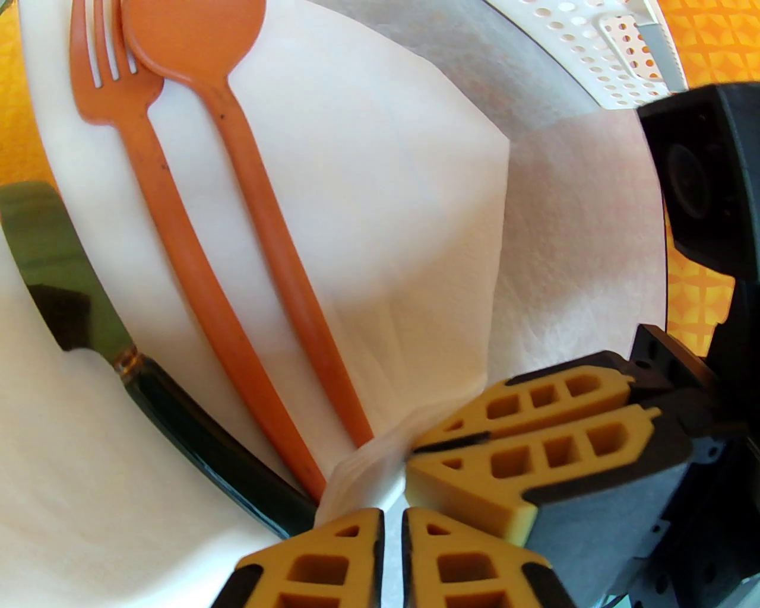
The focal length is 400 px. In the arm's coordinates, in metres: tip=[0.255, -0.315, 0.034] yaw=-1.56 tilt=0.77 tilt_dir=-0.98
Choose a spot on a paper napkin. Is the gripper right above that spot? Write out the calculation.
Paper napkin: pixel (403, 196)
Going straight down, the gripper lands at: (322, 477)
Gap right in the picture ≈ 0.033 m
Gap up in the picture ≈ 0.082 m
Picture right, in the arm's axes = (cos(yaw), sin(yaw)) = (cos(-1.56), sin(-1.56)) = (0.011, -1.000)
Picture up, in the arm's axes = (-sin(yaw), cos(yaw)) = (1.000, 0.011)
Move = gap right * picture right + gap up * picture up = 0.033 * (0.011, -1.000) + 0.082 * (1.000, 0.011) = (0.082, -0.032) m
Target = tip + move = (0.255, -0.315) + (0.082, -0.032) = (0.337, -0.347) m
Distance to move = sqrt(0.082^2 + (-0.032)^2) = 0.088 m
Lined up (within 0.02 m)? 0.088 >= 0.02, so no
